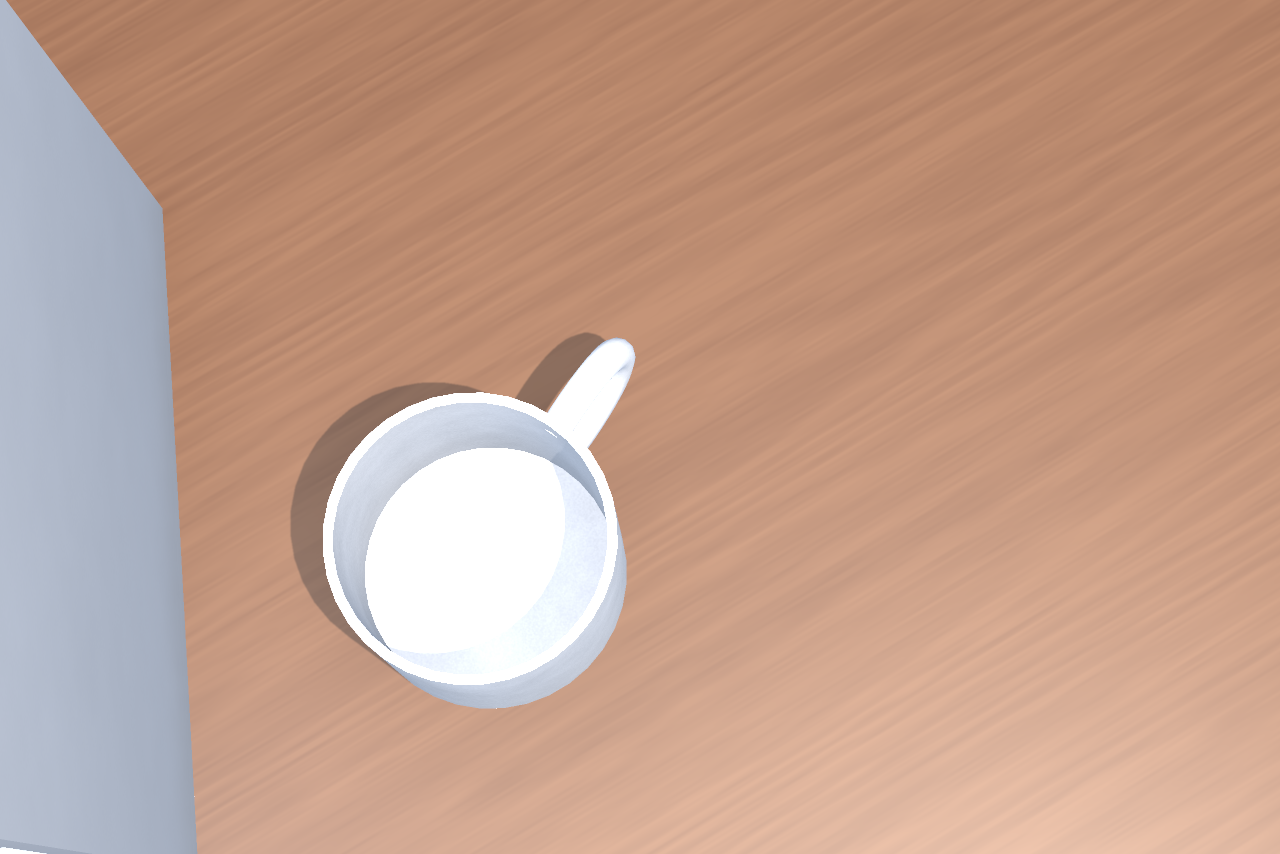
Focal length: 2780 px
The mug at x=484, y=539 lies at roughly 35.4 in from the camera.
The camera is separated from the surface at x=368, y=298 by 36.2 in.
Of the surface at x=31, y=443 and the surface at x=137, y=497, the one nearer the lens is the surface at x=31, y=443.
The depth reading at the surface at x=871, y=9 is 36.7 in.
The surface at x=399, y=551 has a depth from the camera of 35.4 in.
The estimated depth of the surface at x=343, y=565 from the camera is 33.2 in.
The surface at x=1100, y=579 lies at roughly 35.2 in from the camera.
